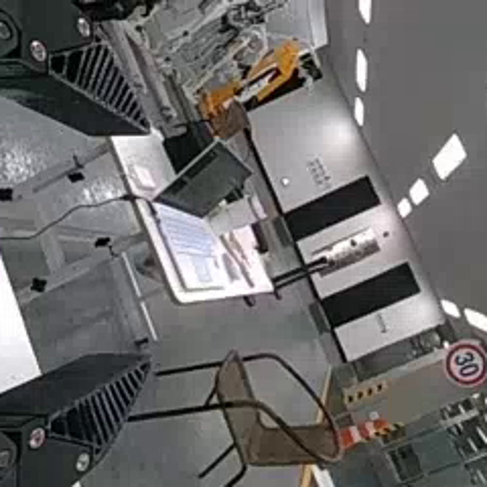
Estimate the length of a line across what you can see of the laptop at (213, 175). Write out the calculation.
Physical span ≈ 21.5 cm
Endpoints: (181, 209), (234, 155)
Apparent span = sqrt((234 - 181)^2 + (209 - 155)^2) = 76 px
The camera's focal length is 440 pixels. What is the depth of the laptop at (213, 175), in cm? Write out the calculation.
Distance = focal length * physical span / apparent span = 440 * 21.5 / 76 = 124.5 cm
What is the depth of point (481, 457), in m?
9.418
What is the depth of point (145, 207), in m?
1.054
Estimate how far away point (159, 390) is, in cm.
214.5
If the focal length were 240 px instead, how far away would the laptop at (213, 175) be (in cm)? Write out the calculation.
Distance = focal length * physical span / apparent span = 240 * 21.5 / 76 = 67.9 cm
